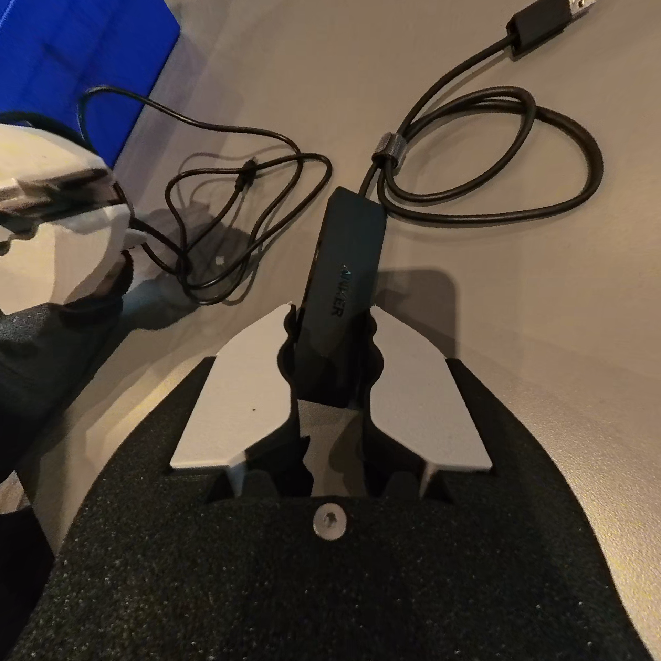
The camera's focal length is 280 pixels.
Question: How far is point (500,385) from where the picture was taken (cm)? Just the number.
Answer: 11.7

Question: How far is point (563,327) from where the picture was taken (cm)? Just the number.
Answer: 11.4

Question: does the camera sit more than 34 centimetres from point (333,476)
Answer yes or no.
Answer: no

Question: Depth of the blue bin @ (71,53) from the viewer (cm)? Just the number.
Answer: 25.4

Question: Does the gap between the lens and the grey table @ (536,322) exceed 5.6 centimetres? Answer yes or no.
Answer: yes

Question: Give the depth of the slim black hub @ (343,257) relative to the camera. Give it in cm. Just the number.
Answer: 13.8

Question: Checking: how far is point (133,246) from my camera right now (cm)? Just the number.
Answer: 14.7

